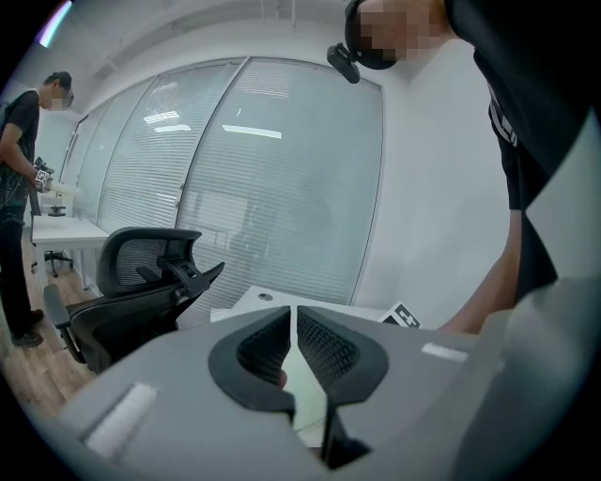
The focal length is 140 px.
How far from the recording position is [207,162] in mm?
660

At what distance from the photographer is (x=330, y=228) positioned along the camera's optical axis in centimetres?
73.1

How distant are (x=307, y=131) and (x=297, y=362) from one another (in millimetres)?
976

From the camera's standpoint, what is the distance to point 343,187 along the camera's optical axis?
2.358 ft

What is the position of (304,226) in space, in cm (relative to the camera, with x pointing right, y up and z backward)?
(3.2, 6.4, -72.5)

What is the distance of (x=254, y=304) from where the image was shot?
52.6cm

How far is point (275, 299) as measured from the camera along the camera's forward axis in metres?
0.621

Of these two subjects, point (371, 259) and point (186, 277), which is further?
point (371, 259)

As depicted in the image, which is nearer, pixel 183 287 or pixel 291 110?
pixel 183 287

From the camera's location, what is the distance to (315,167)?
27.74 inches

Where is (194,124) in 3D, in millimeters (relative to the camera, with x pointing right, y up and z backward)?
(-649, 721, -623)

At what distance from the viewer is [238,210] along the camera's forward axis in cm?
69.7

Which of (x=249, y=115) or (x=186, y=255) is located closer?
(x=186, y=255)

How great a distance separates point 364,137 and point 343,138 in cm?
14.7

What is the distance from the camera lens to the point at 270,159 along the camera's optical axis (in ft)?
2.257

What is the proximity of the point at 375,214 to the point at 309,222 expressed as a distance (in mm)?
370

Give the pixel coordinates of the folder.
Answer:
(305, 399)

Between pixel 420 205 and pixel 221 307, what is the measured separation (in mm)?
1323
